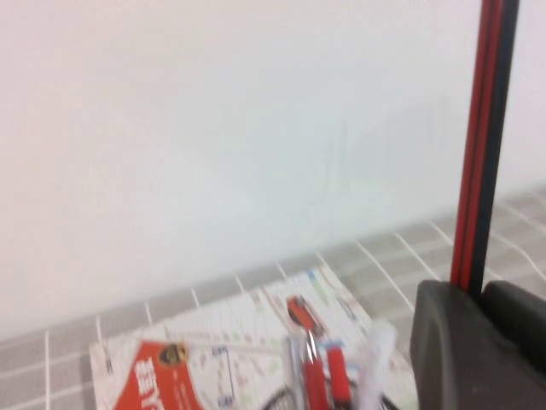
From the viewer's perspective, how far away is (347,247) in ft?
1.949

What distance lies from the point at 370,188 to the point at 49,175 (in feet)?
1.065

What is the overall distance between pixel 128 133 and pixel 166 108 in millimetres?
39

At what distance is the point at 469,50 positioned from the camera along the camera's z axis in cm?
51.8

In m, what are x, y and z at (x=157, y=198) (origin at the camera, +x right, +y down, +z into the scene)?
(-0.104, -0.013, 0.490)

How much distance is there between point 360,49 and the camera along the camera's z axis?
0.475 m

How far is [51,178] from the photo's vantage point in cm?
44.5

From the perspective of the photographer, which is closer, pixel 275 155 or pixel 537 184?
pixel 275 155

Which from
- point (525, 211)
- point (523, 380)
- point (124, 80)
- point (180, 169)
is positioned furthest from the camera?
point (525, 211)

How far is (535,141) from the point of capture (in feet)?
2.019

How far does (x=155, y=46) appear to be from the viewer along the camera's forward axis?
1.344 ft

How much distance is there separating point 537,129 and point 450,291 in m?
0.582

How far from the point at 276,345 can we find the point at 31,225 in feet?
0.802

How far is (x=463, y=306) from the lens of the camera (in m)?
0.098

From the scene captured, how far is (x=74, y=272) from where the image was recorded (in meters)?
0.506

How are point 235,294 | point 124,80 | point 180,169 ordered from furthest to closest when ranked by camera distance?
point 235,294 → point 180,169 → point 124,80

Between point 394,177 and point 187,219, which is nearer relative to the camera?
point 187,219

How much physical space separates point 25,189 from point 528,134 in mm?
539

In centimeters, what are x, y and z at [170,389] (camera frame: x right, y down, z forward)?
(-8.2, 14.9, 43.8)

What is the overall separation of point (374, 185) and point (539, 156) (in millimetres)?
224

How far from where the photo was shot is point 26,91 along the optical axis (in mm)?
396

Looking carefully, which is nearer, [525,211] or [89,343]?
[89,343]

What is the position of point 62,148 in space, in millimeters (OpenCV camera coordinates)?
(-170, -53, 433)
